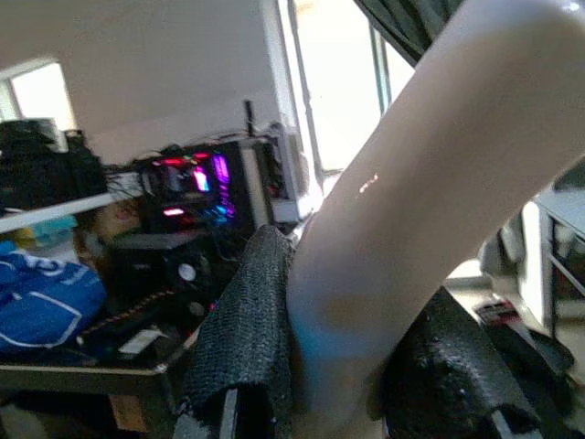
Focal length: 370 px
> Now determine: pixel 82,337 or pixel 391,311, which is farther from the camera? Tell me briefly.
Farther: pixel 82,337
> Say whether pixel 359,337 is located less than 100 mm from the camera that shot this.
Yep
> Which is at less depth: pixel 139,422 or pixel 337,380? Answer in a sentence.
The nearer one is pixel 337,380.
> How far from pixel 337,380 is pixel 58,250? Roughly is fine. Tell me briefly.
Roughly 1317 mm.
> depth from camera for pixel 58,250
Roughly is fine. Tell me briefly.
Somewhere near 1151 mm.
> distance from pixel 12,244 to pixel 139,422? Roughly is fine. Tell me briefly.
roughly 611 mm
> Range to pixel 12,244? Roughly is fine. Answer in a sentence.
It's about 1044 mm away.
